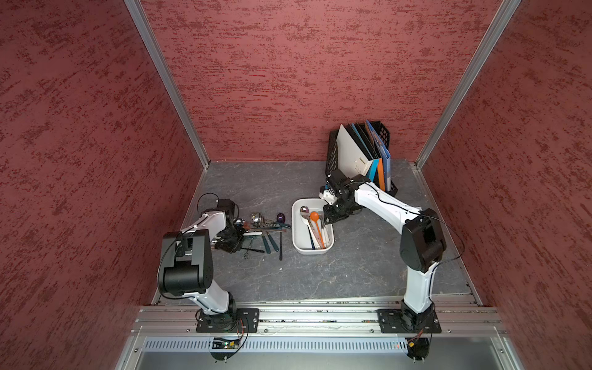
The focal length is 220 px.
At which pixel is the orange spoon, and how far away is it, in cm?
(314, 216), 99.5 cm
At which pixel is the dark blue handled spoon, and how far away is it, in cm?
(304, 210), 101.4 cm
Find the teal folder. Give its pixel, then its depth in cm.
(372, 163), 82.6 cm
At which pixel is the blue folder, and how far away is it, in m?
(386, 156), 0.845 m
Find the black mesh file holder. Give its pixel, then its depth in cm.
(383, 129), 101.5 cm
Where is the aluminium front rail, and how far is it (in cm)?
(465, 320), 77.3 cm
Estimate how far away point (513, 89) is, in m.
0.71
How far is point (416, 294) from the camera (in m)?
0.61
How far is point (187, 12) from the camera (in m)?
0.73
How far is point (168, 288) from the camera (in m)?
0.46
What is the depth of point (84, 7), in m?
0.57
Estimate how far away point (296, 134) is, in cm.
112.4
